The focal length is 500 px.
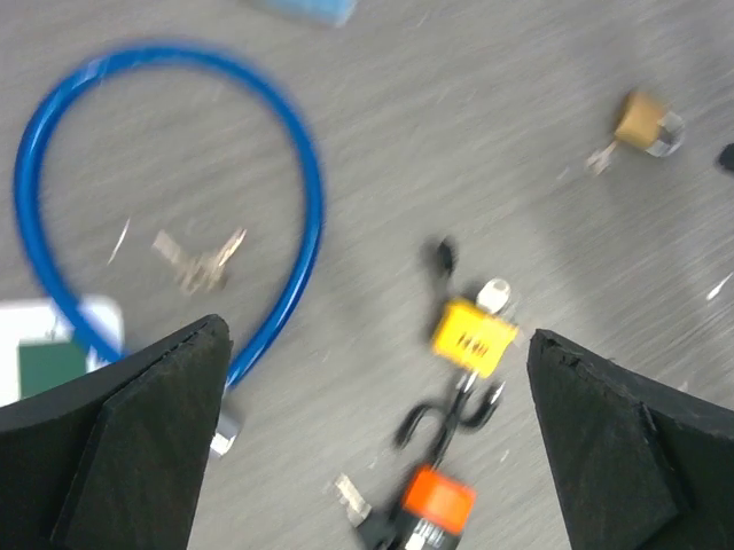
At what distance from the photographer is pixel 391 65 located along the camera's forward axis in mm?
348

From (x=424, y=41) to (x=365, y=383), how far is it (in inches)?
9.65

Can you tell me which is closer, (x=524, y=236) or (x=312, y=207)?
(x=312, y=207)

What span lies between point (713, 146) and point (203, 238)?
40.8 centimetres

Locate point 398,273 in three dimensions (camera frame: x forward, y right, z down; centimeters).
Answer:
(34.2, 2.2, -0.1)

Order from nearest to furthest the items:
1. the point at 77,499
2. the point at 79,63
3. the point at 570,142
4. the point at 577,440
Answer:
1. the point at 77,499
2. the point at 577,440
3. the point at 79,63
4. the point at 570,142

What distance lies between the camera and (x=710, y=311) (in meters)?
0.385

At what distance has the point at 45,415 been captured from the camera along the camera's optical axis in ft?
0.237

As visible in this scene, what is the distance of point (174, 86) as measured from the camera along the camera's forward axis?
1.055 ft

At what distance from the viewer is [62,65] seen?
0.310 meters

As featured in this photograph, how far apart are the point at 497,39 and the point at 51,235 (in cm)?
33.0

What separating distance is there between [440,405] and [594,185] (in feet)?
0.671

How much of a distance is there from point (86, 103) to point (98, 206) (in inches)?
2.54

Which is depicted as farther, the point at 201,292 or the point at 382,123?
the point at 382,123

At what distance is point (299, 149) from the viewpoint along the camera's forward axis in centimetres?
32.5

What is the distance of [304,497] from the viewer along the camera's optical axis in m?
0.324

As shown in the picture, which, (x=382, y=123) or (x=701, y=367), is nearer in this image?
(x=382, y=123)

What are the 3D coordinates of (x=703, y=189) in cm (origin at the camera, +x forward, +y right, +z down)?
(39.0, 27.6, -7.0)

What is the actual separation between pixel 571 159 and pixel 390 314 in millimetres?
184

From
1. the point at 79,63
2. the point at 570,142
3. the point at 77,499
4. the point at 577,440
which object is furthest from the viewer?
the point at 570,142

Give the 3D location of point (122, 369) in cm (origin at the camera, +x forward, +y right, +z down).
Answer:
(10.1, -4.9, 1.9)

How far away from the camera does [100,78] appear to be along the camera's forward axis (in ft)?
1.015

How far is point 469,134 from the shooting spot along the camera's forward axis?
356mm
